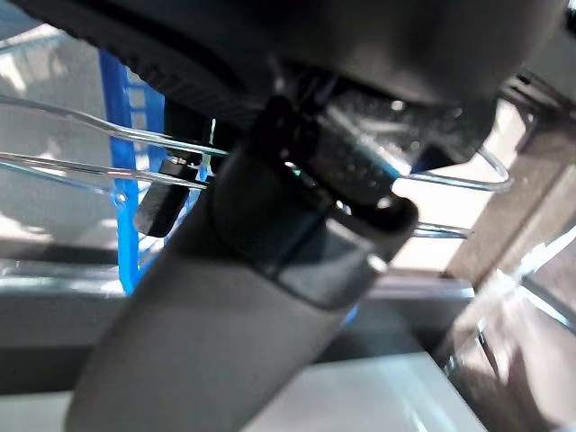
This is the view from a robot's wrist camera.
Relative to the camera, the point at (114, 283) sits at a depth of 0.522 metres.
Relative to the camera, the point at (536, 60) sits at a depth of 0.520 metres.
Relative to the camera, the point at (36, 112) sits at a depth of 0.474 metres.
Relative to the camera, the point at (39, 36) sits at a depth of 0.426 metres.
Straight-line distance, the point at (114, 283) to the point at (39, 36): 0.441 metres.
